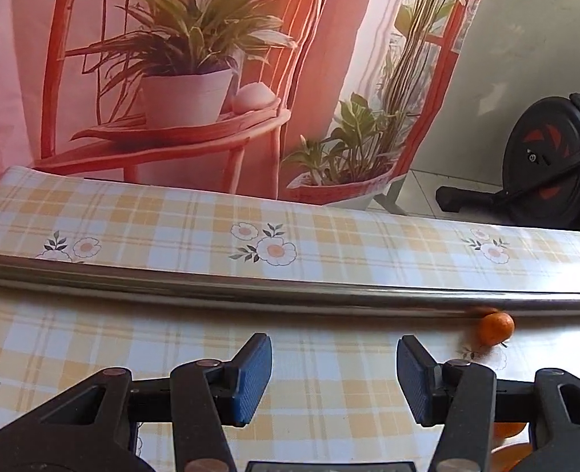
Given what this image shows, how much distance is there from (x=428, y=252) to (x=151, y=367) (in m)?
0.310

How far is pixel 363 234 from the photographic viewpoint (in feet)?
1.492

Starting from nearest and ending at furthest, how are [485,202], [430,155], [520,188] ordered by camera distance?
[520,188]
[485,202]
[430,155]

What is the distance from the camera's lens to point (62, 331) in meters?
0.293

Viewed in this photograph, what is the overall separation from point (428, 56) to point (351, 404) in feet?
2.602

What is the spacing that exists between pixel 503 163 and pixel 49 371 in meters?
1.521

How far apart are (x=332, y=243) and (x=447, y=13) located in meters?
0.671

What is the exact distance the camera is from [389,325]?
0.360 meters

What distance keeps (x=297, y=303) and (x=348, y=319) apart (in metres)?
0.052

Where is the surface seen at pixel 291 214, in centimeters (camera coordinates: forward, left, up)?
(46.1, -0.2, 2.3)

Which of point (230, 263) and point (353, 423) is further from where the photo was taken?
point (230, 263)

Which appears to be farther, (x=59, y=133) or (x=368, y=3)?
(x=368, y=3)

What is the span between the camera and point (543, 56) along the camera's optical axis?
4.088 feet

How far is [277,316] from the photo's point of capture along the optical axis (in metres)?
0.348

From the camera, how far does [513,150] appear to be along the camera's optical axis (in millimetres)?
1340

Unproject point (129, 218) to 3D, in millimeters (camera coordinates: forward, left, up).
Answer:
(404, 159, 17)

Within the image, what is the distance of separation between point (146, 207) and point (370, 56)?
21.34 inches

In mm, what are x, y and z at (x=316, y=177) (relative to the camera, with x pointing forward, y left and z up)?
(902, -55, 124)

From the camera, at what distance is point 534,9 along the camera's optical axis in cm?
113.7

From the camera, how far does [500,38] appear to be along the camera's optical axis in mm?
1216

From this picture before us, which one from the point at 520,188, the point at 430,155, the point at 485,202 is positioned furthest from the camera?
the point at 430,155

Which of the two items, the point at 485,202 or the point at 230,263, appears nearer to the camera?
the point at 230,263

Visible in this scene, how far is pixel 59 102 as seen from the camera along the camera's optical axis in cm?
45.2
